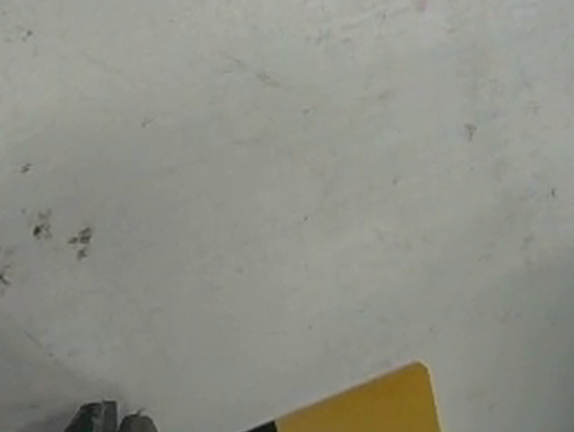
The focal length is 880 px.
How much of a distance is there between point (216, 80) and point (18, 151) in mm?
37

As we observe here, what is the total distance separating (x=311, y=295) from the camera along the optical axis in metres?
0.166

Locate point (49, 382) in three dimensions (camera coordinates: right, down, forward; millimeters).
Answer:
(-40, 28, 142)

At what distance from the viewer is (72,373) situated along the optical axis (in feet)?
0.472

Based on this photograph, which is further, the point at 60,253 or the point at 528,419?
the point at 528,419

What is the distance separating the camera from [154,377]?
0.496 feet

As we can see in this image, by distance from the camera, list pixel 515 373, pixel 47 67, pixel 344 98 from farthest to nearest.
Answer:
pixel 515 373 > pixel 344 98 > pixel 47 67

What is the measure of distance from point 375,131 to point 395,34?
0.73 inches

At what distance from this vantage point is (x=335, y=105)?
168 millimetres

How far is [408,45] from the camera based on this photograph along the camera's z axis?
17.5 cm

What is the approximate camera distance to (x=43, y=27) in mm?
141

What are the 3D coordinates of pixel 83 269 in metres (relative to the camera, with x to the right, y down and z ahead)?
(-0.034, 0.009, 0.145)

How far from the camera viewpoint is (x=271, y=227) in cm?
16.2

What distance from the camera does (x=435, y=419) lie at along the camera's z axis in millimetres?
181

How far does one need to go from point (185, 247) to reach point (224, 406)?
0.100 feet

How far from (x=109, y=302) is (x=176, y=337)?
14mm

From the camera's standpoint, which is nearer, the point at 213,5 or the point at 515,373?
the point at 213,5

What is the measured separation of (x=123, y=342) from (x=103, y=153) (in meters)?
0.032

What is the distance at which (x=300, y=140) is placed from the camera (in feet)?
0.539

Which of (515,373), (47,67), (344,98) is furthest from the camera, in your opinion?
(515,373)

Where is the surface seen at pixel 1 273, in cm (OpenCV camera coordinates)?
(-4.7, 0.9, 13.8)

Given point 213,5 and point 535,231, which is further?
point 535,231

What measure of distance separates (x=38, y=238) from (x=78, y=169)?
0.044 ft
